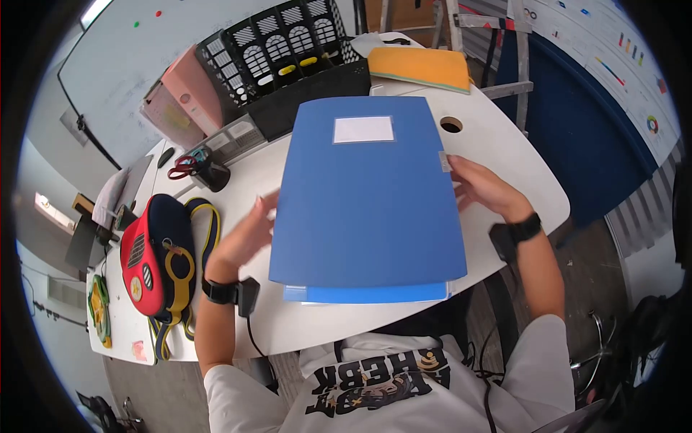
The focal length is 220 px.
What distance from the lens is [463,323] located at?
0.505m

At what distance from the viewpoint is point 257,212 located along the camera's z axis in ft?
0.867

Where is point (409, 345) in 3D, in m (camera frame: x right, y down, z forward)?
(0.099, 0.237, 0.336)

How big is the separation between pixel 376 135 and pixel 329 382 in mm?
424

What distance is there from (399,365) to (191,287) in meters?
0.476

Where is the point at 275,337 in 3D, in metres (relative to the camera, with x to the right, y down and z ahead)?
(-0.145, 0.231, 0.346)

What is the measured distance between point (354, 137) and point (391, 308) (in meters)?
0.279

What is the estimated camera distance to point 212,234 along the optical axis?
17.91 inches

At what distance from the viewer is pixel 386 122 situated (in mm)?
323

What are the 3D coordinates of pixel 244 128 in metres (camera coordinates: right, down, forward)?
(-0.271, -0.207, 0.473)

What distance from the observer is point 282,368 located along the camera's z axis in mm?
936

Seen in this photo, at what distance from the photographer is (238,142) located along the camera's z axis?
0.516 metres

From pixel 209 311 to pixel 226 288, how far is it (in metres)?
0.053

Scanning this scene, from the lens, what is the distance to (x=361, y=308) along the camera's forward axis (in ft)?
1.143

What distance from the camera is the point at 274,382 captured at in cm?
33.9

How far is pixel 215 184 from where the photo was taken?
0.498 m

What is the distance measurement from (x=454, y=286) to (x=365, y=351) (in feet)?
0.670

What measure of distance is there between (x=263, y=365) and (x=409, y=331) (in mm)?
333
